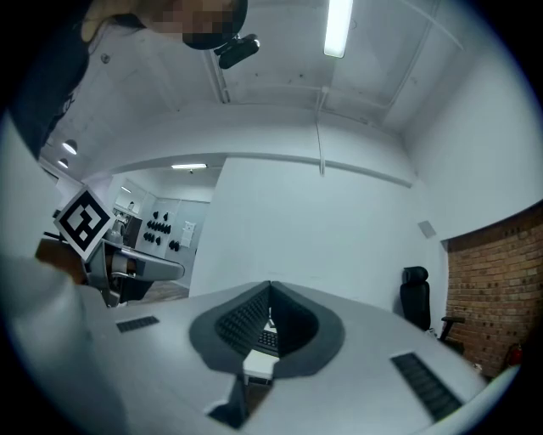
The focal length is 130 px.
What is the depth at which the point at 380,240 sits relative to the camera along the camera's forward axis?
965mm

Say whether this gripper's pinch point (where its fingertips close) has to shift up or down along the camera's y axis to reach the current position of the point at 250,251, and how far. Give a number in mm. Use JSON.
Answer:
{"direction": "down", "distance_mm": 212}

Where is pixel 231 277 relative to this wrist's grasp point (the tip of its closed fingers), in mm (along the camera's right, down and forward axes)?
(-316, 412, 804)

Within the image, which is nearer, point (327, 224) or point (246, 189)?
point (327, 224)

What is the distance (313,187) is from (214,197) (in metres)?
0.937

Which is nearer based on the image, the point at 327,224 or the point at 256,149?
the point at 327,224

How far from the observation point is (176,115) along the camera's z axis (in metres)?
1.684

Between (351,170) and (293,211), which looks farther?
(351,170)

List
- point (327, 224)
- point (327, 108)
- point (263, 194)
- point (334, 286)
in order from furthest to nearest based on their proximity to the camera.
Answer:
point (327, 108)
point (263, 194)
point (327, 224)
point (334, 286)

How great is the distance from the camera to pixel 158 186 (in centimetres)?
319.1

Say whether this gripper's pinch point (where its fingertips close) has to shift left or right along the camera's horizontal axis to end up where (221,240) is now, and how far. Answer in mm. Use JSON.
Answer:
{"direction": "left", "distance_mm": 416}

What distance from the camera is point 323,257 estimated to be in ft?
3.100

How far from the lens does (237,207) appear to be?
109.5cm

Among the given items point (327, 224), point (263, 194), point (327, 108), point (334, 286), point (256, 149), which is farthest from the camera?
point (327, 108)

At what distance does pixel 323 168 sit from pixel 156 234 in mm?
4210

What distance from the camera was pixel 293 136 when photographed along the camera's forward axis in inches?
51.63

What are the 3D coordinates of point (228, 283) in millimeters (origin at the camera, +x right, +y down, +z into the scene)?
(-342, 511, 896)

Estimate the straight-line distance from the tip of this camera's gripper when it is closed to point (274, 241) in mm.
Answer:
901

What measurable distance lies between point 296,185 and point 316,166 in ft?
1.113

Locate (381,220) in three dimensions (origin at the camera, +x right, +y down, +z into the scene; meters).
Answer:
(1.051, 0.031, 1.024)

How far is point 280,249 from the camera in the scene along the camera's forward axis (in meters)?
0.975

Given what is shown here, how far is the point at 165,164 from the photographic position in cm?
145.4

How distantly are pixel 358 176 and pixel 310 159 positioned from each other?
56.0cm

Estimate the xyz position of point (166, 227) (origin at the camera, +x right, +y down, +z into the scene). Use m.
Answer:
(-2.877, 0.271, 2.877)

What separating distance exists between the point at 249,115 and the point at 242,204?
52.42 inches

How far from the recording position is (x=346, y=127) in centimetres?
138.0

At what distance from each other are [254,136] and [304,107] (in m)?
0.972
